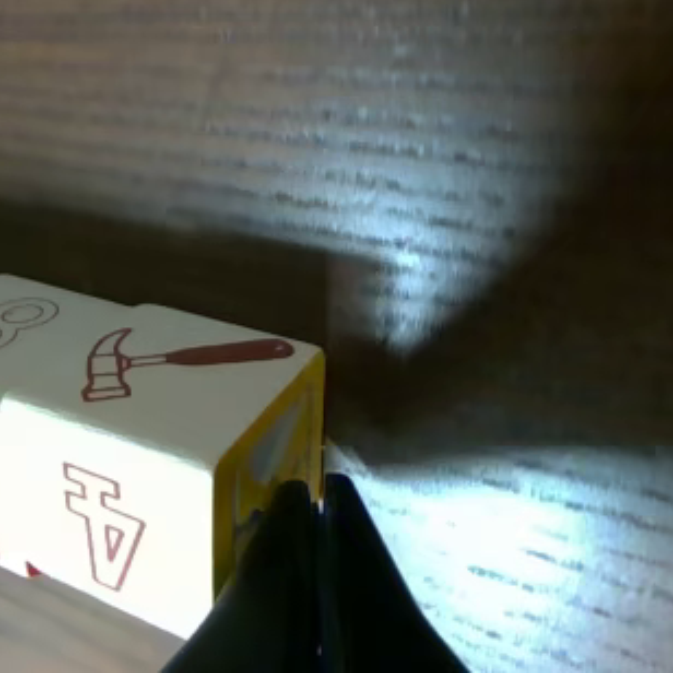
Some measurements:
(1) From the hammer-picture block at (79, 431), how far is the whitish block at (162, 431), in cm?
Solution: 1.0 cm
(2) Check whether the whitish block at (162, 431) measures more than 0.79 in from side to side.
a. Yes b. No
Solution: a.
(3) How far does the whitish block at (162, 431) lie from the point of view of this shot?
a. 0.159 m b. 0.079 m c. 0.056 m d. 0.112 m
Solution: b.
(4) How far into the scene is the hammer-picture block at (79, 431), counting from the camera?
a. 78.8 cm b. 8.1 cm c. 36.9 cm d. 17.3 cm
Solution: b.
